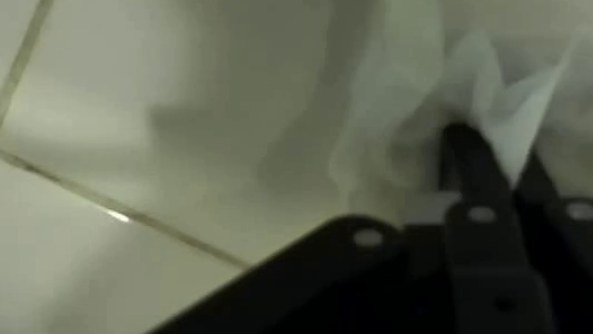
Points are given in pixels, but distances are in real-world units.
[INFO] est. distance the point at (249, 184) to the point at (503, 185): 64 mm
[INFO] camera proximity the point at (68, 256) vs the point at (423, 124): the point at (423, 124)
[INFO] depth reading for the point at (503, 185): 138 mm
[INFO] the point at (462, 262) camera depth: 111 mm
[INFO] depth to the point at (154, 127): 178 mm
